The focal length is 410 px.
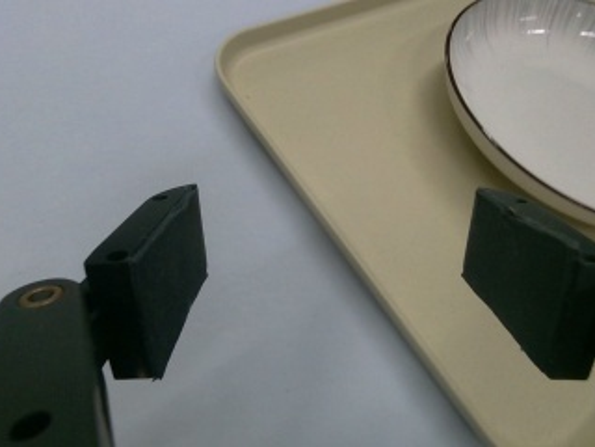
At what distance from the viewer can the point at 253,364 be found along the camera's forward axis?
0.527 ft

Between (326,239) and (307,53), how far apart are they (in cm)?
12.9

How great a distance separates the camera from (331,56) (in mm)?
254

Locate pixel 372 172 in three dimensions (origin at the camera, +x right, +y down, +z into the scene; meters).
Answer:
(0.040, -0.027, 0.214)

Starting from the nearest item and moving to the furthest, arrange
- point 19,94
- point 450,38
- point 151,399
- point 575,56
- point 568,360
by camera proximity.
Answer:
point 568,360
point 151,399
point 19,94
point 450,38
point 575,56

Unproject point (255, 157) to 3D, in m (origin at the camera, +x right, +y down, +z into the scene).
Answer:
(-0.021, -0.034, 0.210)

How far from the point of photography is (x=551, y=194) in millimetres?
193

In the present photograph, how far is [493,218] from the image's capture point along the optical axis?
94 mm

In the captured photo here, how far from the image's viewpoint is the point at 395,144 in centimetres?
22.5

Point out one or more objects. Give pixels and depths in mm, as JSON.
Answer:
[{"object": "plate", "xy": [584, 103], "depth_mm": 266}]

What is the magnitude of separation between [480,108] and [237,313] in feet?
0.63

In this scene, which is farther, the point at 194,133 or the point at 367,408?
the point at 194,133

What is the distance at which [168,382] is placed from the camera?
0.503ft

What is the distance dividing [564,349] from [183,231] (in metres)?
0.08

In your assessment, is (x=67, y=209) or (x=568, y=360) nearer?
(x=568, y=360)

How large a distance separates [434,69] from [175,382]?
23.5cm

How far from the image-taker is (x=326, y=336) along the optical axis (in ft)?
0.56

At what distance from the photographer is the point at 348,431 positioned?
0.504 feet
